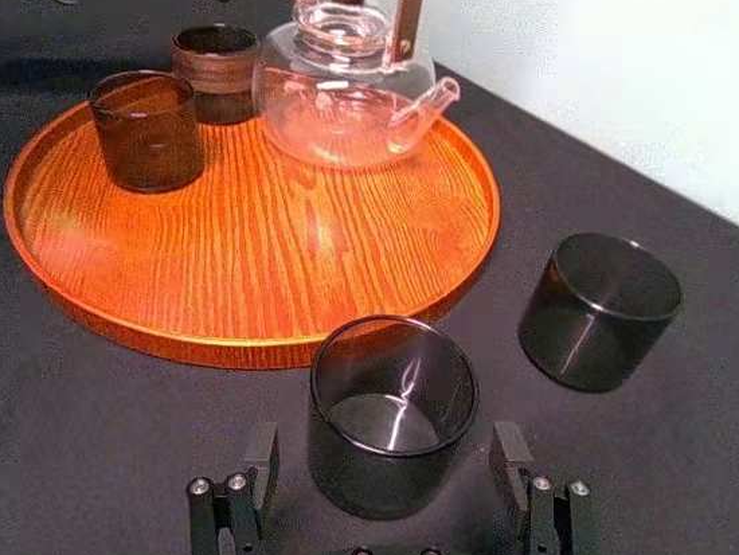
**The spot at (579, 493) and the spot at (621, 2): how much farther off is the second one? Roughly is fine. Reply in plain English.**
That's about 27 cm.

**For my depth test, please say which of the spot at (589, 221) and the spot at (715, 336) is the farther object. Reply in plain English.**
That's the spot at (589, 221).

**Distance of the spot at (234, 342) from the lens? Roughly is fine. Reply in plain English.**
Estimated at 26 cm.

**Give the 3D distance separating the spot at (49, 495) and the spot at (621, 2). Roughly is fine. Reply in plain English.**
About 50 cm, straight-line.

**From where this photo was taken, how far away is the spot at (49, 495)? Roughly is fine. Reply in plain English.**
Roughly 21 cm.

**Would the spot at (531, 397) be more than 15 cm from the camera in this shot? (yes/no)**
yes

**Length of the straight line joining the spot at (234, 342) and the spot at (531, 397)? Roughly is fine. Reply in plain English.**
About 15 cm, straight-line.

